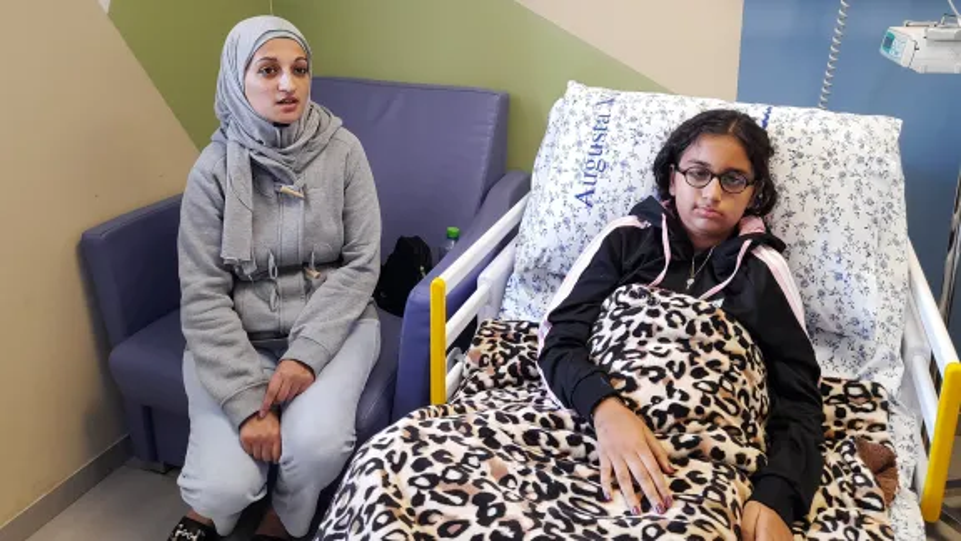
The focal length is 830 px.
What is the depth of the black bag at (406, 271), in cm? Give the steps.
Opposite edges: (423, 239), (381, 309)
Actual size ~ 20.4 cm
Apparent size = sqrt((423 - 381)**2 + (309 - 239)**2) = 82 px
Depth = focal length * actual size / apparent size = 830 * 20.4 / 82 = 206.5 cm
